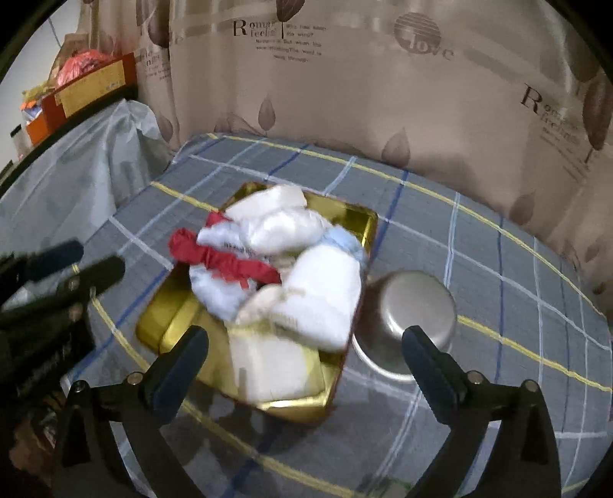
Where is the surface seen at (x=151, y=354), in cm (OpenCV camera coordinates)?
(-16.2, 9.9, 19.4)

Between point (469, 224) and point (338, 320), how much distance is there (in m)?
0.325

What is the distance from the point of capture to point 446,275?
0.889 feet

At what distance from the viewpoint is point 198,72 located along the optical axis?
14.15 inches

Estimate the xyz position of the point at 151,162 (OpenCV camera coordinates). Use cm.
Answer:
(-57.6, -36.5, 69.4)

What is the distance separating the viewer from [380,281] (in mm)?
226

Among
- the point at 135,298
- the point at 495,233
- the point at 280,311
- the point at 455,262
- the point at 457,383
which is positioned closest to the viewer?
the point at 457,383

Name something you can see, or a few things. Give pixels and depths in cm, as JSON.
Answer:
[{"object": "pale blue cloth", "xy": [347, 241], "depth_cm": 22.7}, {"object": "upturned steel bowl", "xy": [412, 310], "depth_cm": 19.7}, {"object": "white rolled cloth", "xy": [326, 294], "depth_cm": 17.5}, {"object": "red scrunchie", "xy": [225, 263], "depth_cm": 20.6}, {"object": "gold tray", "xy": [153, 325], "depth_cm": 18.7}]

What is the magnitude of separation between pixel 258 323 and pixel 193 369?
4.02 inches

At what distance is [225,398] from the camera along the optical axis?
0.178m

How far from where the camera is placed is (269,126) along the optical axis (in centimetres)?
46.8

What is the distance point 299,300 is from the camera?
0.560 ft

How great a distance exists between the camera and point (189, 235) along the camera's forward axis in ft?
0.705

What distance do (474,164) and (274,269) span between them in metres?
0.387

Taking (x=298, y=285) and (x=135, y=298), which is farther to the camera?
(x=135, y=298)

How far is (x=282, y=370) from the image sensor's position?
0.574 feet

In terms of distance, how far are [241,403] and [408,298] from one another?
0.174 metres

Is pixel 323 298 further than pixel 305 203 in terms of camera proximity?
No
